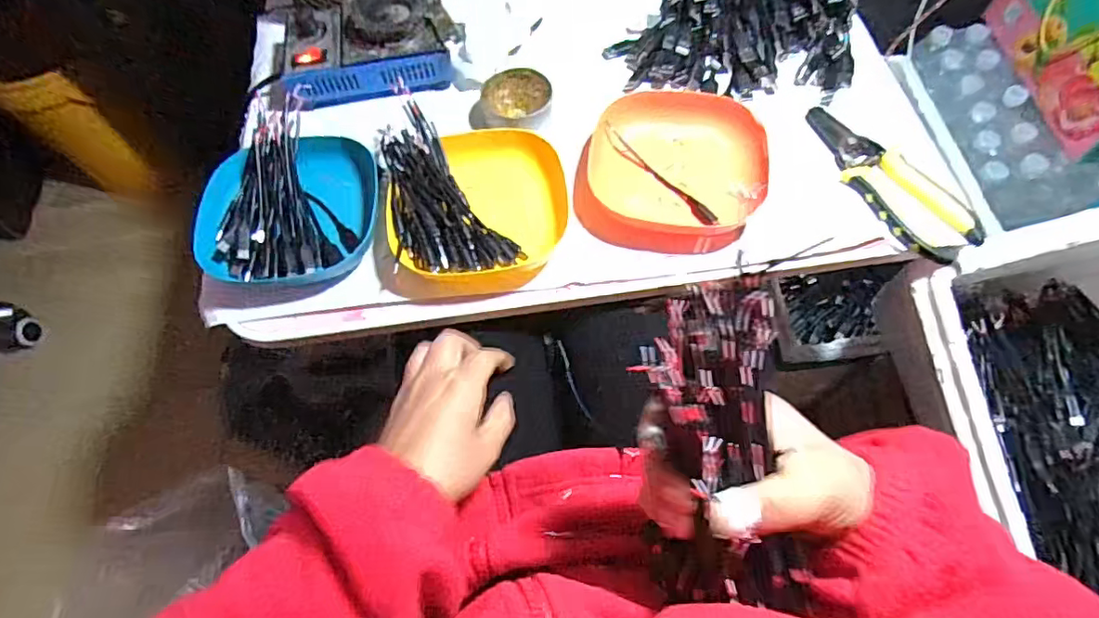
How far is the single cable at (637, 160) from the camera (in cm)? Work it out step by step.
Edge pixels: (605, 130), (717, 225)
Physical size parallel to the image plane ≈ 12.0 cm
Size in pixels = √((717 − 605)² + (225 − 130)²) = 147 px
Focal length ≈ 570 px
Depth = focal length × physical size ÷ size in pixels = 570 × 12.0 ÷ 147 = 46.5 cm
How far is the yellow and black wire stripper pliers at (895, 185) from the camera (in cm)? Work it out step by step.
Edge pixels: (808, 110), (979, 245)
Physical size parallel to the image plane ≈ 17.5 cm
Size in pixels = √((979 − 808)² + (245 − 110)²) = 218 px
Depth = focal length × physical size ÷ size in pixels = 570 × 17.5 ÷ 218 = 45.8 cm
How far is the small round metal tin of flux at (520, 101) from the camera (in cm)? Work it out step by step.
Edge pixels: (479, 98), (552, 98)
Physical size parallel to the image plane ≈ 6.6 cm
Size in pixels = 552 − 479 = 73 px
Depth = focal length × physical size ÷ size in pixels = 570 × 6.6 ÷ 73 = 51.5 cm
